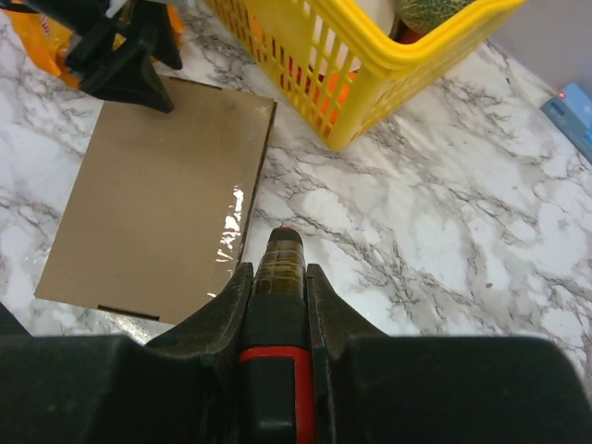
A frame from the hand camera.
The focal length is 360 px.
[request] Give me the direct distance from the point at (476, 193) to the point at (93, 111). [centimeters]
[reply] They're about 50.6 centimeters apart.
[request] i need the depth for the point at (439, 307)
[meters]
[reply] Around 0.439 meters.
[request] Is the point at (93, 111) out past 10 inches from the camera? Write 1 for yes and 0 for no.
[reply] 1
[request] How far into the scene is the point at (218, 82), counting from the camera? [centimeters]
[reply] Looks like 48.0 centimeters.
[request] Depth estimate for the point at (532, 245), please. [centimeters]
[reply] About 46.9 centimeters.
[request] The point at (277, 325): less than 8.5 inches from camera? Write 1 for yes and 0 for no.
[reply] 1
